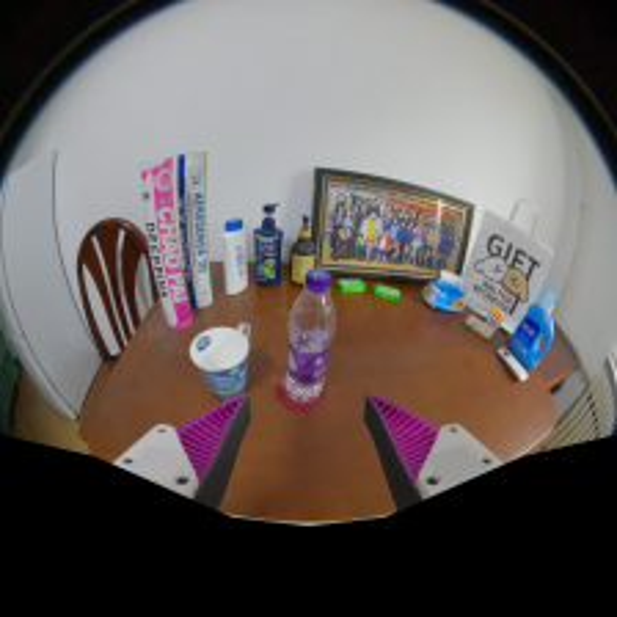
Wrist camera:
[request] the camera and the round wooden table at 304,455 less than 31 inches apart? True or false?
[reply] True
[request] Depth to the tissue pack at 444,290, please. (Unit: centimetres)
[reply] It's 67.4 centimetres away.
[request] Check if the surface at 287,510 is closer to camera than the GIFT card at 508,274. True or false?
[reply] True
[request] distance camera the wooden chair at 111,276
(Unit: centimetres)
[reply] Estimated at 63.2 centimetres.
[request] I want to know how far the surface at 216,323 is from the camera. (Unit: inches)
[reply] 21.6 inches or so.
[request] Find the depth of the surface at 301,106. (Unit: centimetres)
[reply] Somewhere near 54.1 centimetres.
